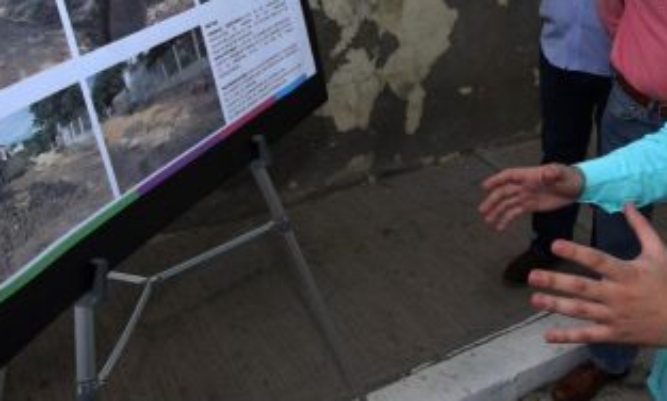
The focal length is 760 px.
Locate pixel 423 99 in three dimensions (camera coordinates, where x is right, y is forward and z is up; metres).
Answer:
(0.48, 4.03, 0.54)

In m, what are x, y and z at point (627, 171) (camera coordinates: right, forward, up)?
(0.61, 1.56, 0.06)

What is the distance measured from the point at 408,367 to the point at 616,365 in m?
0.74

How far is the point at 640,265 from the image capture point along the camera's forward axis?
1.05 meters

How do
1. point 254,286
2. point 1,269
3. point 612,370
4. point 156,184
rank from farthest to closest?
point 254,286 → point 612,370 → point 156,184 → point 1,269

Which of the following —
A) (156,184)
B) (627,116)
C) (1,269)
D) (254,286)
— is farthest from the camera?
(254,286)

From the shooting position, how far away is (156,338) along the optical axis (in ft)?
9.72

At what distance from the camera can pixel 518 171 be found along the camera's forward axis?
1535 millimetres

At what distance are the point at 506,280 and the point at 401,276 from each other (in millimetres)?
436

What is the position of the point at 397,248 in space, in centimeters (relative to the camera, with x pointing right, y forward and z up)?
(29, 348, -21)

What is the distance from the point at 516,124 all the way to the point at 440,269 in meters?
1.45

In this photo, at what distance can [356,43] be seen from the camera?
12.1 feet

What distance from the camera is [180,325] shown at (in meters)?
3.03

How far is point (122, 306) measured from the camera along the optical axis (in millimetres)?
3150

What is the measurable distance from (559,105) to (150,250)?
1881mm

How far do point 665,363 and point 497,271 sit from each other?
1.72 meters

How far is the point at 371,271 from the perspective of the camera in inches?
131

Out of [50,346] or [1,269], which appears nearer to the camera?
[1,269]

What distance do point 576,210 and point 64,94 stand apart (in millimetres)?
2216

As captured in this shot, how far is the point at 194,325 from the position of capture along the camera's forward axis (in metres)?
3.03

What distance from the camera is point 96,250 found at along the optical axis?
1551mm

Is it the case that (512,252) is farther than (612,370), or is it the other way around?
(512,252)

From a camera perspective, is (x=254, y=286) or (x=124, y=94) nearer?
(x=124, y=94)
